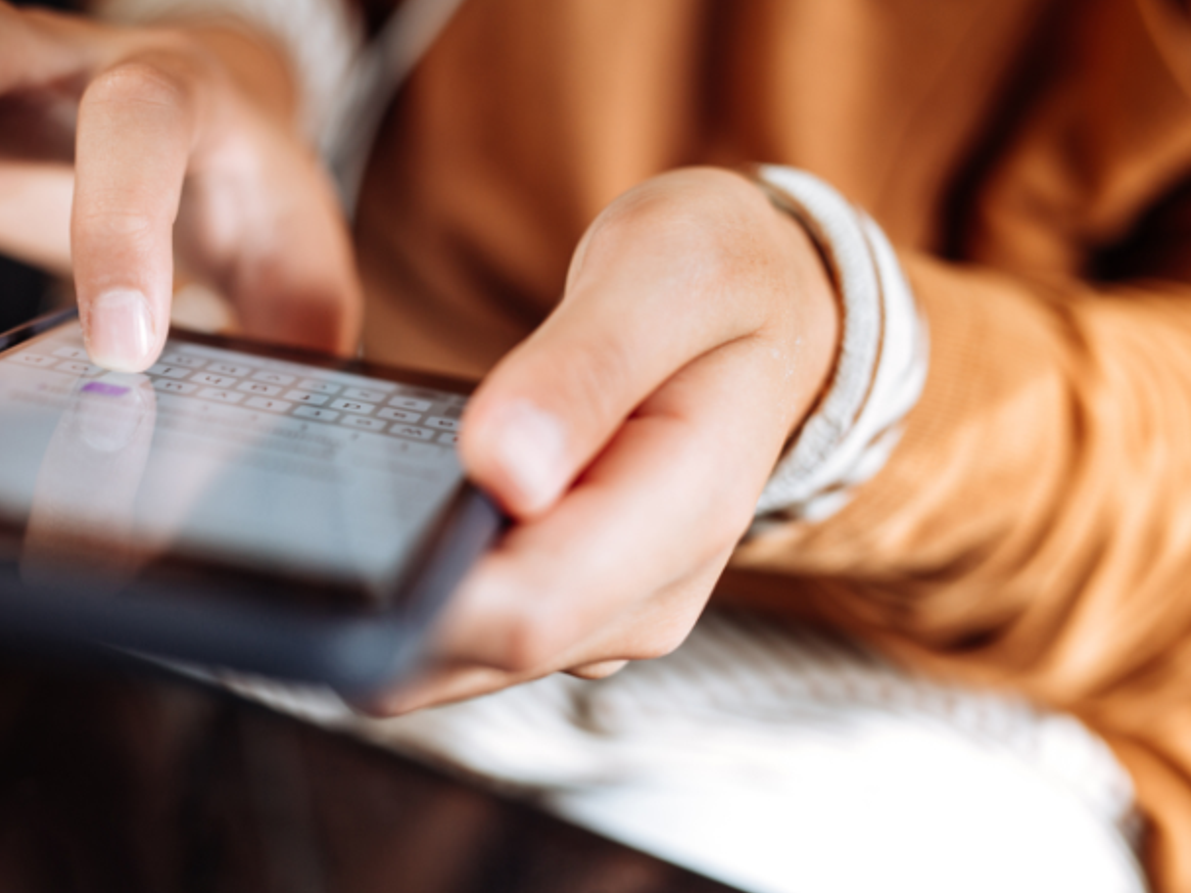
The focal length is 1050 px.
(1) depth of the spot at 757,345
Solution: 23.3 centimeters
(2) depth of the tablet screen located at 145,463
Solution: 22.0 centimeters
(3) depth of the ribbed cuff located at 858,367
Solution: 26.1 centimeters
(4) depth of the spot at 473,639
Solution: 18.8 centimeters
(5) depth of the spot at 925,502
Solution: 30.5 centimeters
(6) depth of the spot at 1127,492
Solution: 33.3 centimeters
